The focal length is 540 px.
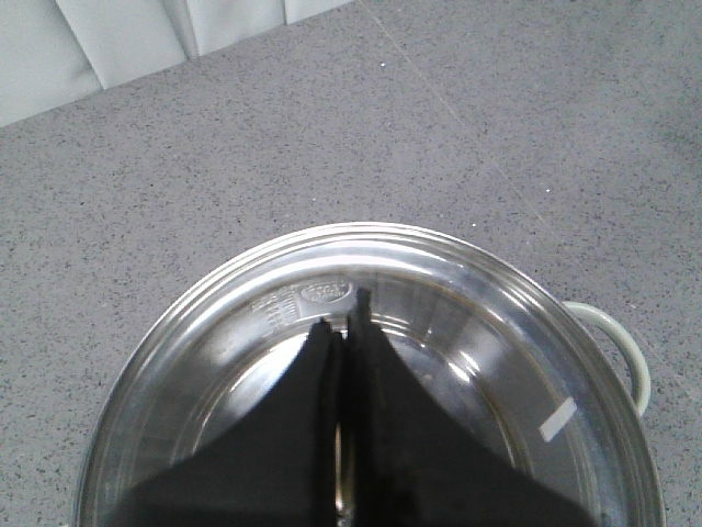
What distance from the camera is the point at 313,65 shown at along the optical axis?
534 millimetres

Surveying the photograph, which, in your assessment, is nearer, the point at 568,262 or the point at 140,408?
the point at 140,408

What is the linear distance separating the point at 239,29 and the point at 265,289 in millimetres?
353

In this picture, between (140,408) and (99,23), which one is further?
(99,23)

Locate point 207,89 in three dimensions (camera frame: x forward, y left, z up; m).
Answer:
(0.516, 0.138, 0.143)

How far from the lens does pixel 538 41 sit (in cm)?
55.4

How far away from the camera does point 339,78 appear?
52.6 cm

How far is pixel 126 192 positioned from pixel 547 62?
41.8 cm

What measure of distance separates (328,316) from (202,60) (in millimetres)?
336

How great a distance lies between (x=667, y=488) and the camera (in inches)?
14.00

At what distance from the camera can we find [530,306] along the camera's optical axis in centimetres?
26.0

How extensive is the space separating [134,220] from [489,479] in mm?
432

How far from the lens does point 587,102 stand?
1.688 feet

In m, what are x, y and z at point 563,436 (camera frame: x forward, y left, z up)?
(0.253, -0.099, -0.092)

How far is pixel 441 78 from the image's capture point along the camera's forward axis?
528 mm

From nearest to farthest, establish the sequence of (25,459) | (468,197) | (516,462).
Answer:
(516,462), (25,459), (468,197)

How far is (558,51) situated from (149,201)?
0.421 m

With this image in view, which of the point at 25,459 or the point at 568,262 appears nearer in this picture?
the point at 25,459

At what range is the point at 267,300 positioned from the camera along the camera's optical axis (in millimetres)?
291

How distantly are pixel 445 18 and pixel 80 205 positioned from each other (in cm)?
40.1

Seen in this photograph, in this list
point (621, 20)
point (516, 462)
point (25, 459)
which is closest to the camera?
point (516, 462)

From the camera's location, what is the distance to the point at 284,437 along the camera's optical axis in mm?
73

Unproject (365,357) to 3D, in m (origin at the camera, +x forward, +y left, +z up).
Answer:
(0.102, -0.003, -0.022)
